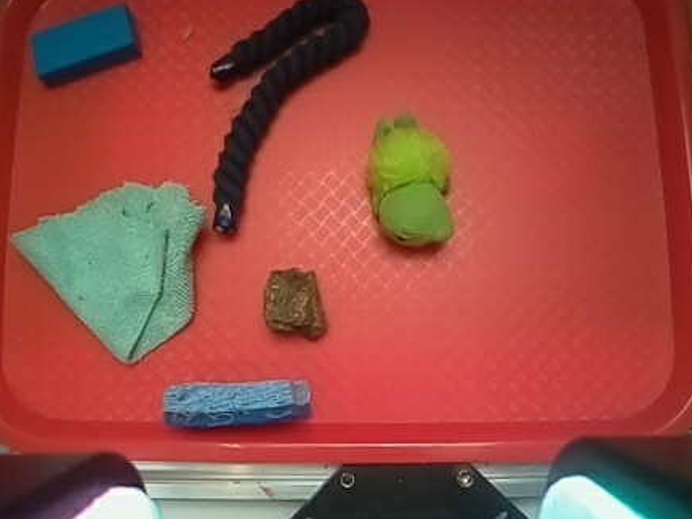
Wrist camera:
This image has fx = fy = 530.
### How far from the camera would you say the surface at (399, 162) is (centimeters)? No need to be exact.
27 centimeters.

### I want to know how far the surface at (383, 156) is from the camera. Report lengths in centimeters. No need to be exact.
28 centimeters.

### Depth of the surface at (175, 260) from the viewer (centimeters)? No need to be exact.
28 centimeters.

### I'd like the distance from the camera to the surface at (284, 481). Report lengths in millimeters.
277 millimeters.

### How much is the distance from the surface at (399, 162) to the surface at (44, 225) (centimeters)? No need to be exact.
20 centimeters.

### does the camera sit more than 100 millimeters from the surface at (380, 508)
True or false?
True.

